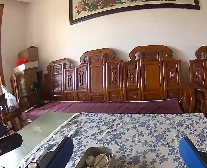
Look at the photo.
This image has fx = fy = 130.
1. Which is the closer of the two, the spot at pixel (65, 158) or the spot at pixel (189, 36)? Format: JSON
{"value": "spot at pixel (65, 158)"}
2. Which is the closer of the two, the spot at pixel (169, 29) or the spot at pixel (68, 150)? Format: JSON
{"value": "spot at pixel (68, 150)"}
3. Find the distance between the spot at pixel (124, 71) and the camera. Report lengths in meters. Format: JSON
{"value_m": 1.60}
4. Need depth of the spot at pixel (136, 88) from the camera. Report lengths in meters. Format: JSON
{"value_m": 1.52}
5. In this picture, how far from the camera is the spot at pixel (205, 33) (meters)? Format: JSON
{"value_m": 1.16}
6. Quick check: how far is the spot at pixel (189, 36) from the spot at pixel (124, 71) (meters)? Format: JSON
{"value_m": 0.93}
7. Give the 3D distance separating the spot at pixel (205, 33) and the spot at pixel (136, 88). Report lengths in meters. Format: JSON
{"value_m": 1.16}
